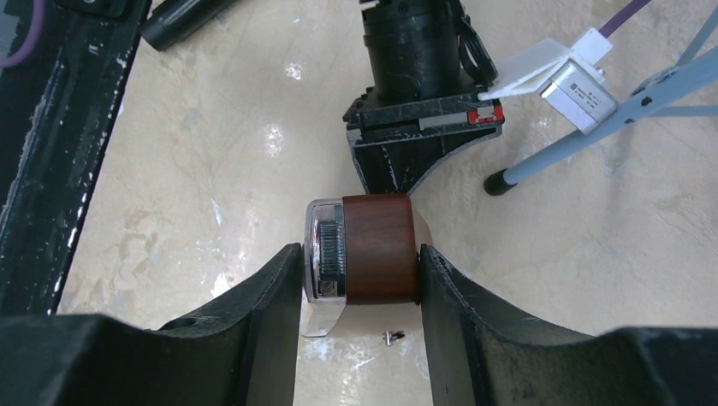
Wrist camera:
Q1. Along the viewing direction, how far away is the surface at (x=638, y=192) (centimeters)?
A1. 32.0 centimeters or so.

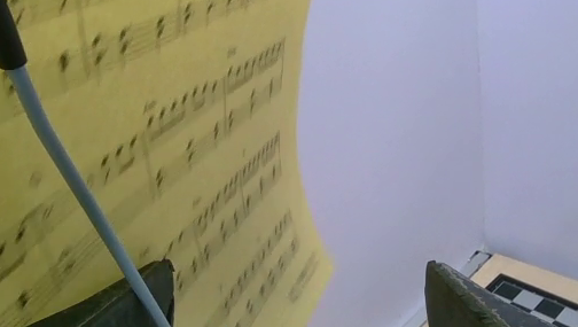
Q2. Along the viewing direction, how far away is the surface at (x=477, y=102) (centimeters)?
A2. 82.9 centimeters or so.

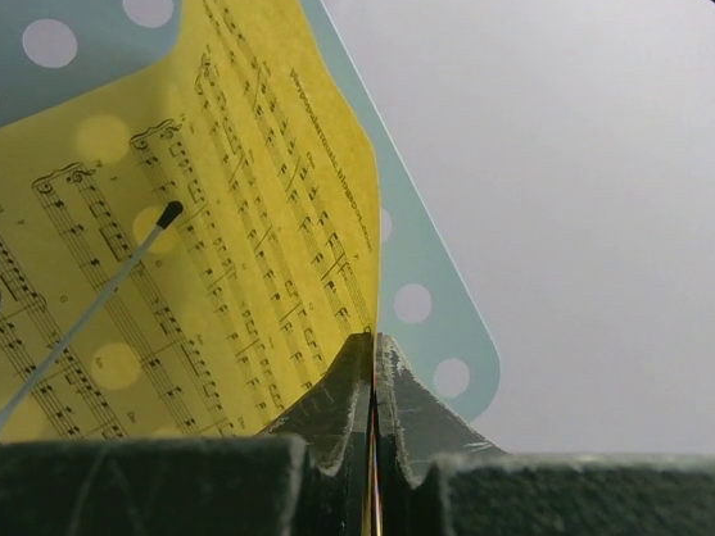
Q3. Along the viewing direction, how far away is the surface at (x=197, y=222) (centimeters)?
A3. 24.5 centimeters or so.

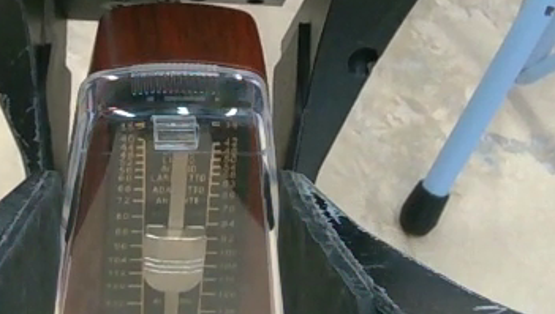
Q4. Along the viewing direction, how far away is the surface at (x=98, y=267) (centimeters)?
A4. 13.7 centimeters or so.

